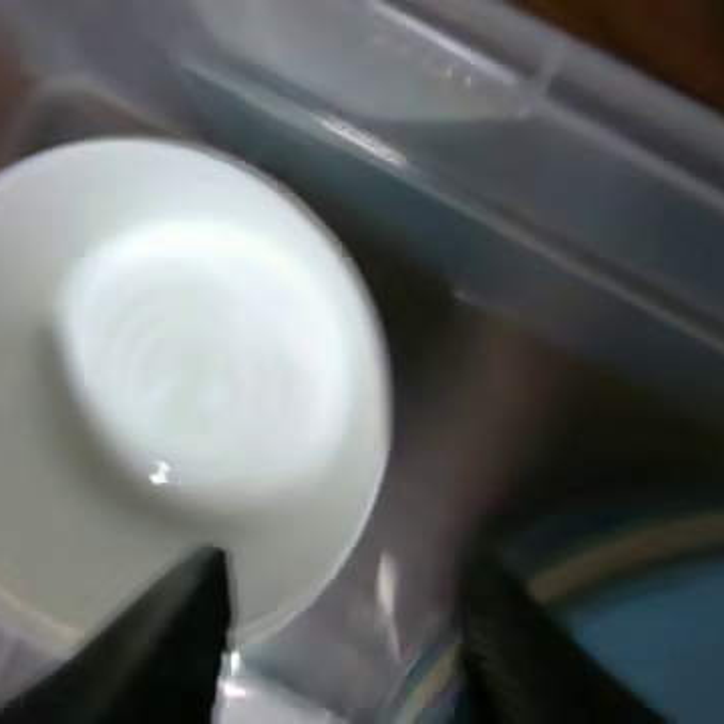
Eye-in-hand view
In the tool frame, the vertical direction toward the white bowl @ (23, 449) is down.
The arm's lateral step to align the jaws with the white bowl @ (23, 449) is 8.6 centimetres to the left.
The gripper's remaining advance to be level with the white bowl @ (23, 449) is 7.9 centimetres.
